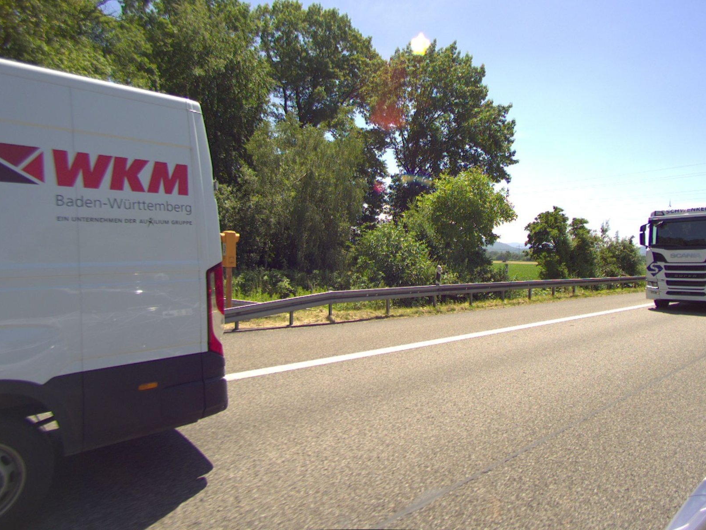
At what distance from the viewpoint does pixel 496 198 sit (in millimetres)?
20968

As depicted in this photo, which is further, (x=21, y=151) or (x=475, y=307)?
(x=475, y=307)

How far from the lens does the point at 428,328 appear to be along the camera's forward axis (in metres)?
9.61

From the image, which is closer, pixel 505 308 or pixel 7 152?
pixel 7 152

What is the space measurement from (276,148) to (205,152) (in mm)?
593

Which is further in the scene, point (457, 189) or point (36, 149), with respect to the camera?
point (457, 189)

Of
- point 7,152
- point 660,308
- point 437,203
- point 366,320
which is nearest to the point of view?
point 7,152

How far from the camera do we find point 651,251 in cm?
1437

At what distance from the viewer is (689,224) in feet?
44.9

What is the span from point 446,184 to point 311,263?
465 inches

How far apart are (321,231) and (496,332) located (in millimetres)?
19851

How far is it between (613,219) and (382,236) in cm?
2173

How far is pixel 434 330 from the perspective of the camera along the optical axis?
370 inches

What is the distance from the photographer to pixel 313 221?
27.9 meters

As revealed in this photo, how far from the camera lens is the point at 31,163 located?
8.33ft

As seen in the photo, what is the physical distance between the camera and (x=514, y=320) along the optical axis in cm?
1078

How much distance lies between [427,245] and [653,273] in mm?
8107

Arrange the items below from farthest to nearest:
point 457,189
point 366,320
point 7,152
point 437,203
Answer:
point 437,203 → point 457,189 → point 366,320 → point 7,152

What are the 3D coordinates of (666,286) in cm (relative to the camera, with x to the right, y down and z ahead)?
(1029, 69, 1406)

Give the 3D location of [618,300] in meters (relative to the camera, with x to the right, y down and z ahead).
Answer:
(10.21, 1.29, 16.53)

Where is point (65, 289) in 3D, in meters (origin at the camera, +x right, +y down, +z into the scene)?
(-1.65, 0.13, 2.58)

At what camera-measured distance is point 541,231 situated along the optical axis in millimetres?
24737

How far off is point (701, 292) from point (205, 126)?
51.4 feet
